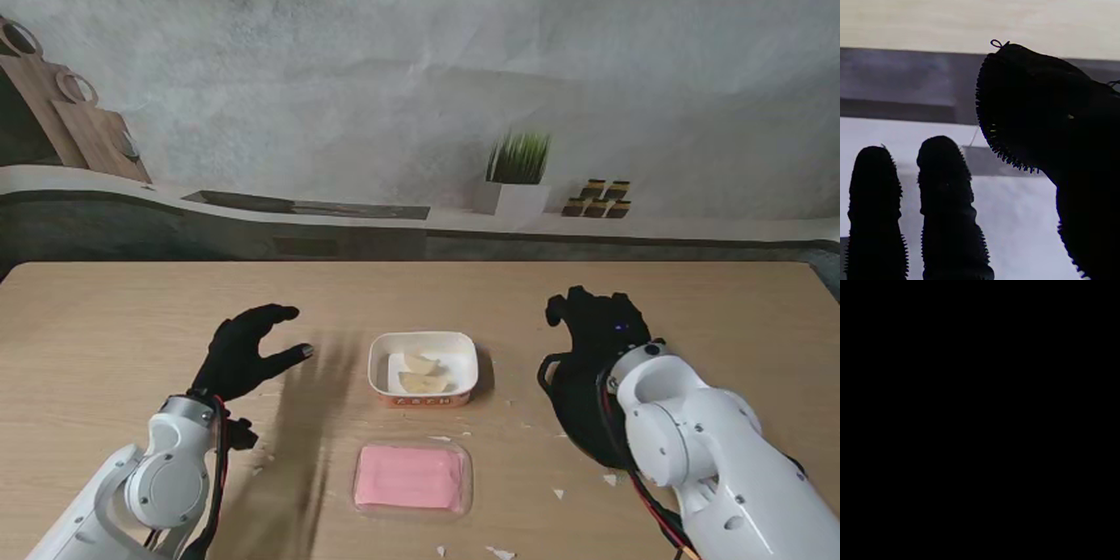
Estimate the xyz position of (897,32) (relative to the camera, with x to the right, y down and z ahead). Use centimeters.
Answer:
(-9.0, -11.9, 38.2)

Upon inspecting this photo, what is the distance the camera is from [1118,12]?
16.61 inches

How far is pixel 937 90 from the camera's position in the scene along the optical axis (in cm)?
43.3

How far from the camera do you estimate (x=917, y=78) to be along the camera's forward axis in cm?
42.6

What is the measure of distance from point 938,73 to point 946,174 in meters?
0.33

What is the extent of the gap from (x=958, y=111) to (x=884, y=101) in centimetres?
9.0

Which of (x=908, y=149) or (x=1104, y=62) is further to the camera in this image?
(x=1104, y=62)

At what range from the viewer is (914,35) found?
1.299ft

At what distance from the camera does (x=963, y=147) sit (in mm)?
429

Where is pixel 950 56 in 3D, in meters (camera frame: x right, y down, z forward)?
(-0.038, -0.106, 0.454)

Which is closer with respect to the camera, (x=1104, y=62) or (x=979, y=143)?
(x=979, y=143)

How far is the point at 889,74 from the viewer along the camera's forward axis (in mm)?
412

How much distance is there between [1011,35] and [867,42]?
0.555 ft

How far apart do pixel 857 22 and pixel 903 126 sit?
0.13 m

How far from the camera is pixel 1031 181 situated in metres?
0.46

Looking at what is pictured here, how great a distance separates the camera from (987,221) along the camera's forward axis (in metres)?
0.42

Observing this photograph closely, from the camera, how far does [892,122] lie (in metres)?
0.40

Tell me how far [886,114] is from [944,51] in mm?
117

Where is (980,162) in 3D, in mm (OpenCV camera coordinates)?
(-3, 26, 433)

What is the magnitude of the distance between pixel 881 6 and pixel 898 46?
9.5 cm
